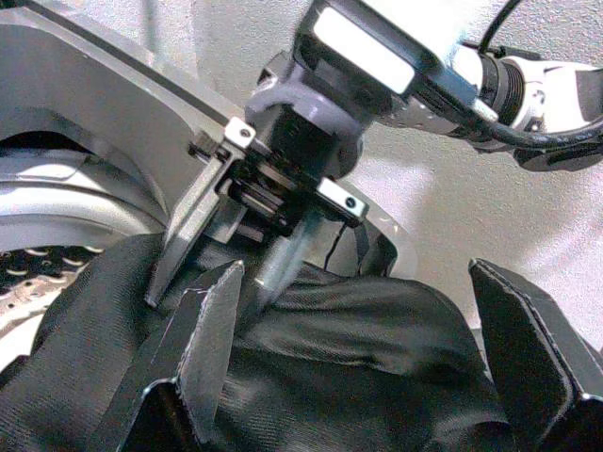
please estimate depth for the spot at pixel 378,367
Depth: 16.4 centimeters.

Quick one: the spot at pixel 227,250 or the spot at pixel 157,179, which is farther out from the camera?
The more distant is the spot at pixel 157,179.

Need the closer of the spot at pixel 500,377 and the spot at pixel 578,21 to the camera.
The spot at pixel 500,377 is in front.

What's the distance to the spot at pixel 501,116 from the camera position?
Estimated at 24.4 centimeters.

